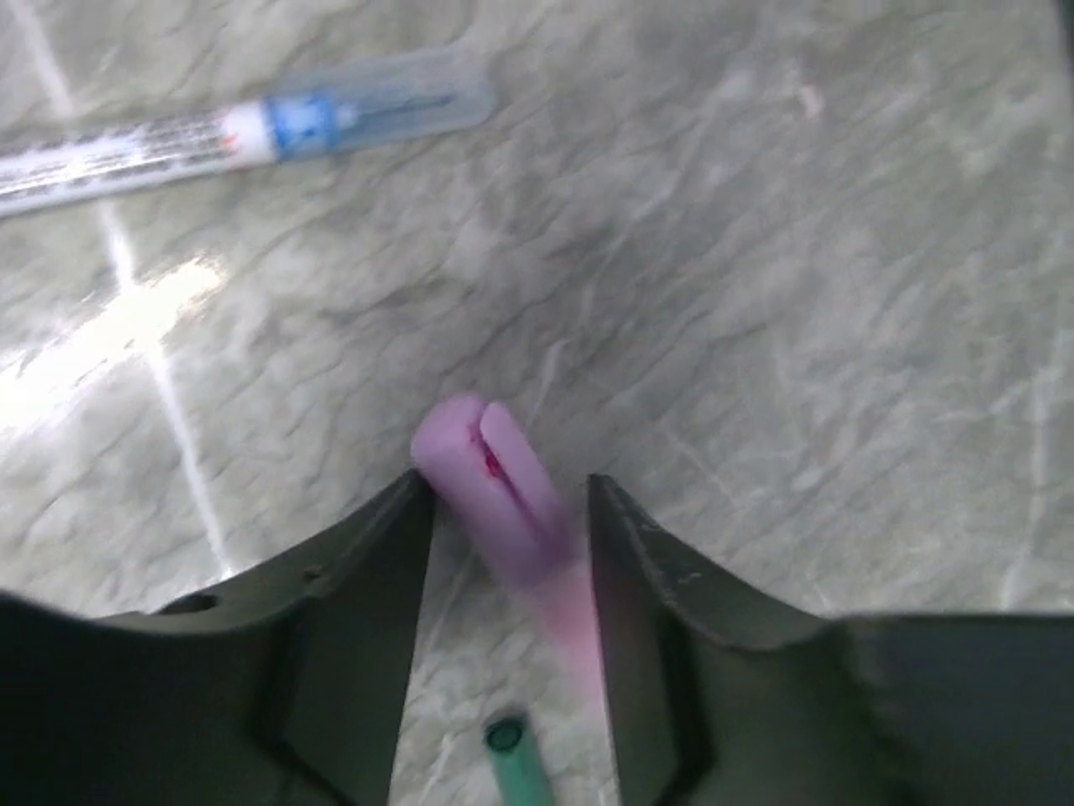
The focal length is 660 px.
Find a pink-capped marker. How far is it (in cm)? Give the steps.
Location: (472, 452)
Endpoints: (493, 571), (567, 518)
Size in the image = √((567 − 493)² + (571 − 518)²) = 91 px
Real size ≈ 2.2 cm
Depth = focal length × real size ÷ size in the image = 660 × 2.2 ÷ 91 = 16.0 cm
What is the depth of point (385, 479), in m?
0.152
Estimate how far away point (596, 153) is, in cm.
14.5
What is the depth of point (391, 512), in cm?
11.3
